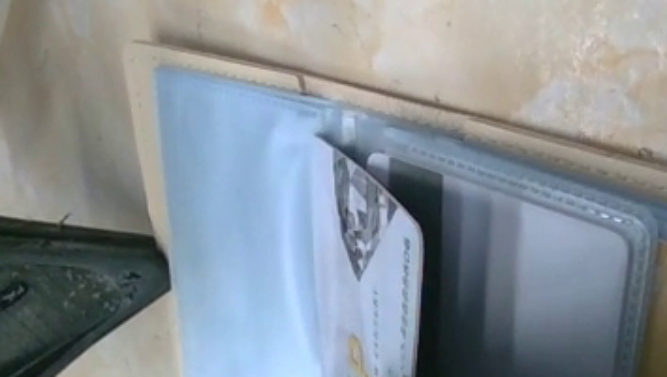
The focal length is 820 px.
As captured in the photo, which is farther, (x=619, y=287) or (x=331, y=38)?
(x=331, y=38)

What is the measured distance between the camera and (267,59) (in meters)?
0.178

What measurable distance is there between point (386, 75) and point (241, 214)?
0.188 ft

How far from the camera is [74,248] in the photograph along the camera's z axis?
0.213m

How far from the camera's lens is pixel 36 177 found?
0.291 meters

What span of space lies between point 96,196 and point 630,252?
0.601ft

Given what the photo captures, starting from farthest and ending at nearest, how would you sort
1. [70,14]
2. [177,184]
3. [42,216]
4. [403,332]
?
[42,216] > [70,14] > [177,184] > [403,332]

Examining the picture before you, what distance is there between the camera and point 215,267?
0.205 meters

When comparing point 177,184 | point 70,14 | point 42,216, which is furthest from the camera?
point 42,216

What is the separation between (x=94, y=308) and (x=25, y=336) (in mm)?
19

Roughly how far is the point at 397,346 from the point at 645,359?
0.149 ft

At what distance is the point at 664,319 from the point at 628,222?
1.6cm

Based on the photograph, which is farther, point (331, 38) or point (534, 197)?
point (331, 38)

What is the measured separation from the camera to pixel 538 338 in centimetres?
13.4

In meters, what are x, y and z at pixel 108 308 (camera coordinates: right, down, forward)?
(-0.058, 0.032, 0.219)

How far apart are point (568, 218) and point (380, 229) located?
0.037 meters

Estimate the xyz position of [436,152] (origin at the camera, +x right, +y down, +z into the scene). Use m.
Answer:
(0.018, -0.006, 0.144)

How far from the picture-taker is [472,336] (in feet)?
0.477

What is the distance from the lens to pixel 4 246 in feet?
0.685

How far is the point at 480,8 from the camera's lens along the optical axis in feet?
0.435

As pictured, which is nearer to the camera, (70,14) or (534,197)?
(534,197)

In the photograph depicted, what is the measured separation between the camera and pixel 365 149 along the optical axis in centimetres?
15.7

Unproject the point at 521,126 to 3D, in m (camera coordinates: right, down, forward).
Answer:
(0.031, -0.010, 0.131)
